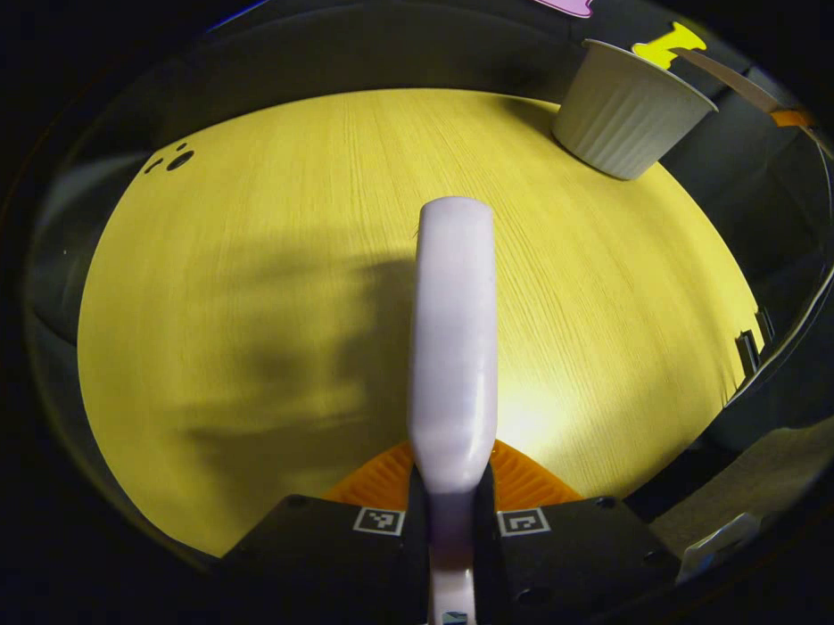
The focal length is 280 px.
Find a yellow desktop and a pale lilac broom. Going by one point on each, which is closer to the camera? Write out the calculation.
Yellow desktop: at (252, 250), depth ~ 18.5 cm
Pale lilac broom: at (453, 339), depth ~ 10.3 cm
Compare the depths: 10.3 < 18.5
Closer: pale lilac broom
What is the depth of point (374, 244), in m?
0.205
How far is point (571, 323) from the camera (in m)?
0.210
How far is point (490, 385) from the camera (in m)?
0.101
